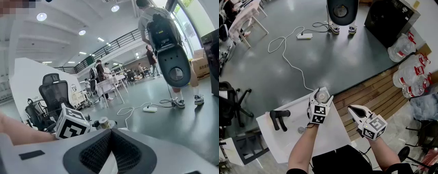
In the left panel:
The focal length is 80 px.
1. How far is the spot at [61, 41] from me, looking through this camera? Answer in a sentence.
The spot at [61, 41] lies at roughly 573.4 centimeters from the camera.
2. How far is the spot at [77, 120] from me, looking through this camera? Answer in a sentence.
The spot at [77, 120] lies at roughly 16.1 centimeters from the camera.
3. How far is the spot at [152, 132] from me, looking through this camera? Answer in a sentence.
The spot at [152, 132] lies at roughly 69.5 centimeters from the camera.
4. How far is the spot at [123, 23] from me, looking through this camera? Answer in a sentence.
The spot at [123, 23] lies at roughly 508.9 centimeters from the camera.
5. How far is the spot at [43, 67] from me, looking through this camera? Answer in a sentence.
The spot at [43, 67] lies at roughly 355.8 centimeters from the camera.
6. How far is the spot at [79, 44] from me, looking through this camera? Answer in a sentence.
The spot at [79, 44] lies at roughly 664.0 centimeters from the camera.
